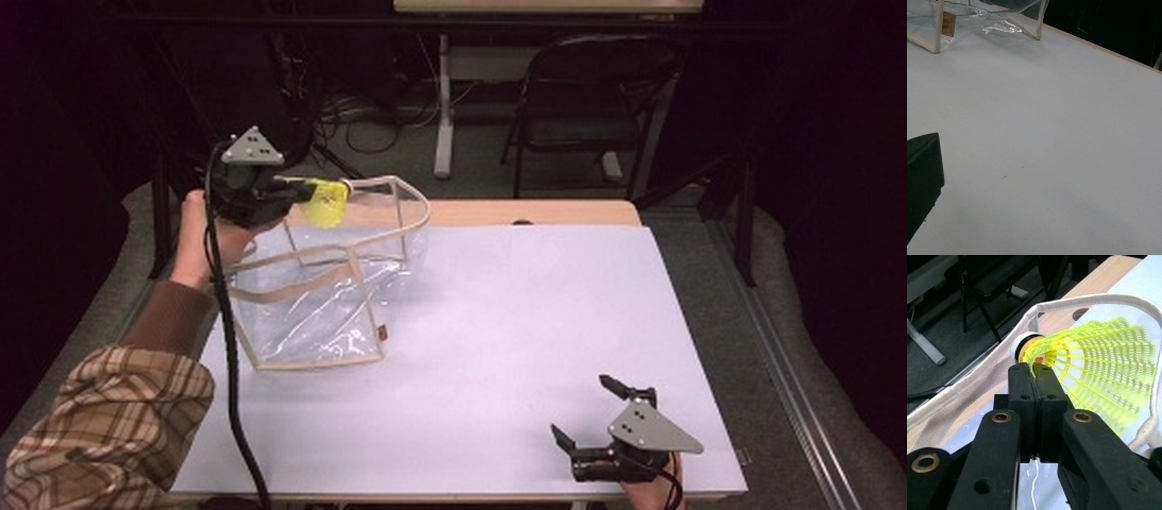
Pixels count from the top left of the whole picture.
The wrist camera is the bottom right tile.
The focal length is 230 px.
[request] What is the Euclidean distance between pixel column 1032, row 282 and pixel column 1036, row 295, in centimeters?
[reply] 24.6 centimeters.
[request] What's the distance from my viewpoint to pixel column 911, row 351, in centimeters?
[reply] 154.4 centimeters.
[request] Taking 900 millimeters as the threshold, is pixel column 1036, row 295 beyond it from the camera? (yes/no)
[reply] Yes.
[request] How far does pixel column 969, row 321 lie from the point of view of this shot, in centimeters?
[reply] 161.9 centimeters.
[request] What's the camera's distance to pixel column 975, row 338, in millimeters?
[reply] 1501 millimeters.
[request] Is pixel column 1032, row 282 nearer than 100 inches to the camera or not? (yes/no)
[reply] Yes.
